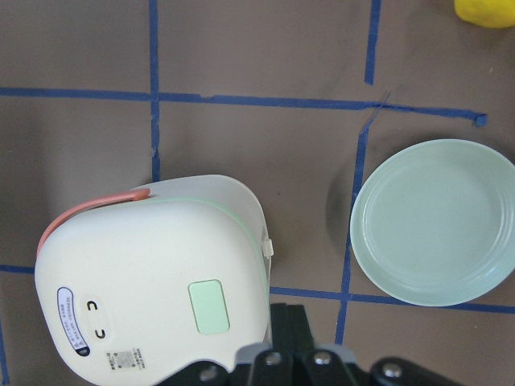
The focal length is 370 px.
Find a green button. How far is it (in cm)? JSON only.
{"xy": [206, 293], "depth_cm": 28.5}
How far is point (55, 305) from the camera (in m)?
0.30
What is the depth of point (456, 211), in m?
0.43
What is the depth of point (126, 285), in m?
0.29
